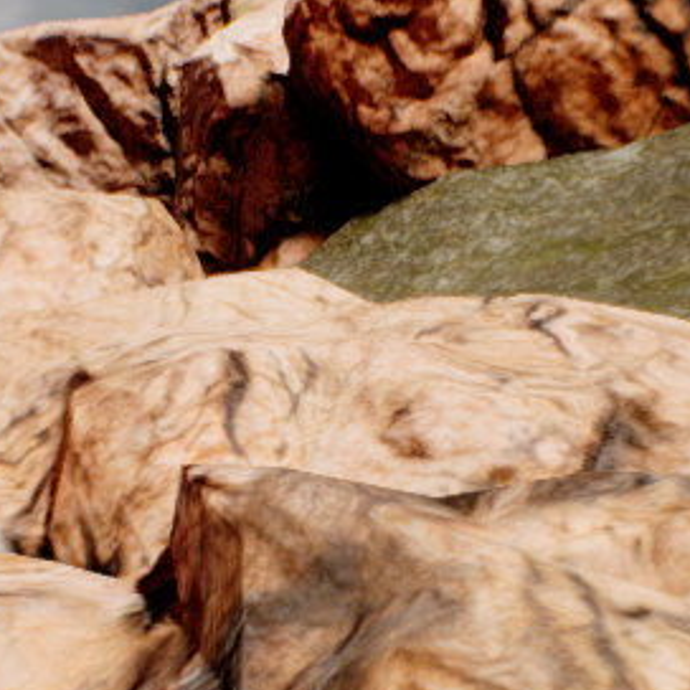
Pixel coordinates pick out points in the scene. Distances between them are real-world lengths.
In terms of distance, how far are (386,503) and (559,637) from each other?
115 inches

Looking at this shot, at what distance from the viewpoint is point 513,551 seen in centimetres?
811

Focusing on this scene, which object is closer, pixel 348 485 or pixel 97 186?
pixel 348 485

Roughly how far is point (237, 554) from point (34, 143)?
195 ft

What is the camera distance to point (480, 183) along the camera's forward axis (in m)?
34.4

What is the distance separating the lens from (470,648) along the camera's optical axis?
239 inches

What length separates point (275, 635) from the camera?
729cm

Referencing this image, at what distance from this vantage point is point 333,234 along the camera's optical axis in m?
38.4

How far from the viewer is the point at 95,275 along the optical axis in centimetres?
2862

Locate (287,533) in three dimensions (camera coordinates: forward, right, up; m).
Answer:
(8.14, -0.58, -1.96)

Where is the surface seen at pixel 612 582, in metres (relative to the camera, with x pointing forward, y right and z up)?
(7.99, 2.75, -2.45)

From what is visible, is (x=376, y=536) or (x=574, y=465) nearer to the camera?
(x=376, y=536)

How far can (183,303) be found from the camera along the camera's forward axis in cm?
2065

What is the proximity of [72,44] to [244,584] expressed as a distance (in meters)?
58.6

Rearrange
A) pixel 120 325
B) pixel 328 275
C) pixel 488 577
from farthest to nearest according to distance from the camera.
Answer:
1. pixel 328 275
2. pixel 120 325
3. pixel 488 577

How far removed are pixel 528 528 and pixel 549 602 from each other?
1882 millimetres

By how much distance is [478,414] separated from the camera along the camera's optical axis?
1116cm

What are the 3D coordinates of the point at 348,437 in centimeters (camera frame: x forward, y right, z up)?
(1160, 7, -138)

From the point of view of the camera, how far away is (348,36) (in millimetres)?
38394

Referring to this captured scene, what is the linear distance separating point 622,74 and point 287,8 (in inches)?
617

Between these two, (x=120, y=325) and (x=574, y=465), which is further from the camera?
(x=120, y=325)

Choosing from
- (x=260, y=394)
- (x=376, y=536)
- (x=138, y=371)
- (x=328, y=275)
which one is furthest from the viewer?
(x=328, y=275)

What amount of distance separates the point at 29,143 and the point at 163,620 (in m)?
58.8
